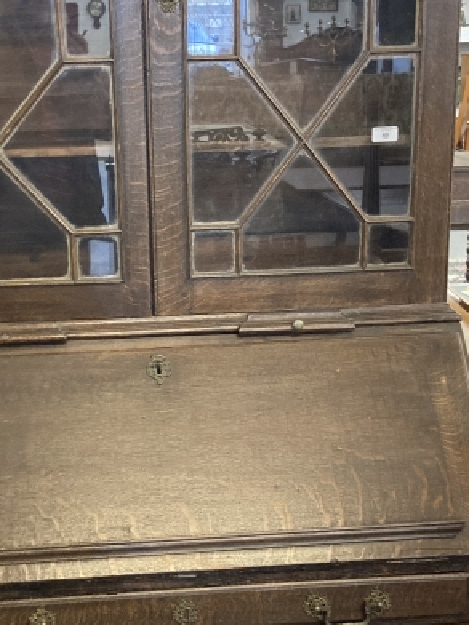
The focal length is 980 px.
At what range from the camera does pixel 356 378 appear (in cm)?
160

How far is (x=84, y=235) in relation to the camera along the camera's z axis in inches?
60.0

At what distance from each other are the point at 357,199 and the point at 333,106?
15 cm

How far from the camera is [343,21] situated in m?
1.51

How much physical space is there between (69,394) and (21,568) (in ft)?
0.93

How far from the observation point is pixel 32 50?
1453mm

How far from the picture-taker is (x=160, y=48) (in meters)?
1.46

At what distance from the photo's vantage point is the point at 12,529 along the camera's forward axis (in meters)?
1.42

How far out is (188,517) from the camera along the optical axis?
1.46 meters

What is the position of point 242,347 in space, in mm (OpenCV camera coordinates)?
(12, 58, 1598)

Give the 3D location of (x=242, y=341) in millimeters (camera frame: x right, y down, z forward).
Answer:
(12, 47, 1598)

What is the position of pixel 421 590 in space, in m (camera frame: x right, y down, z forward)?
(0.28, 0.42, 1.49)

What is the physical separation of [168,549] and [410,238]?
63cm

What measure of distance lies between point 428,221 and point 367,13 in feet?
1.11

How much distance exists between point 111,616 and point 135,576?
0.08 m

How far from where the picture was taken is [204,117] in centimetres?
150

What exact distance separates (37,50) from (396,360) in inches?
29.5

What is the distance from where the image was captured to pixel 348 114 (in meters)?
1.55
